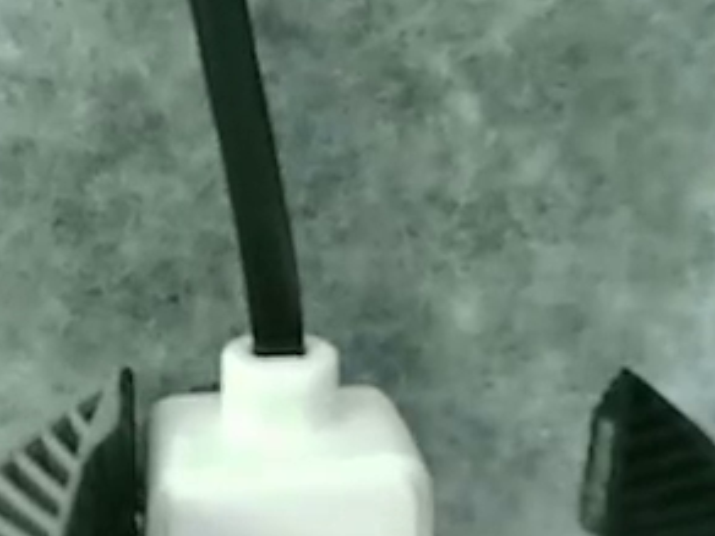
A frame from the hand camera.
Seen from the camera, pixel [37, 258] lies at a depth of 10.7 centimeters.
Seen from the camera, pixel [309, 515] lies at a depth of 9.7 centimeters.
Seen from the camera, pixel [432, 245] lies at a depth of 11.4 centimeters.
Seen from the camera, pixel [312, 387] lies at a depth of 10.1 centimeters.
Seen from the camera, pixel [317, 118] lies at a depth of 10.7 centimeters.
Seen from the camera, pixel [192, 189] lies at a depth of 10.8 centimeters.
